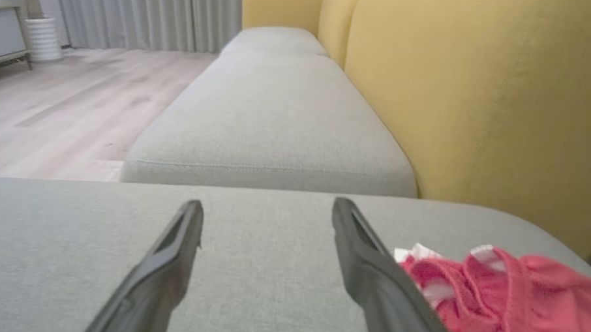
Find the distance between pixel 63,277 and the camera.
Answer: 247 millimetres
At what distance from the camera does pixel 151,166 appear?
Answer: 549 millimetres
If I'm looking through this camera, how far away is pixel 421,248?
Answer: 292 millimetres
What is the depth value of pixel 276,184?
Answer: 562 millimetres
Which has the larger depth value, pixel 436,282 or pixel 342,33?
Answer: pixel 342,33
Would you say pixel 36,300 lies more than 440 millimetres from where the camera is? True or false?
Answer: false
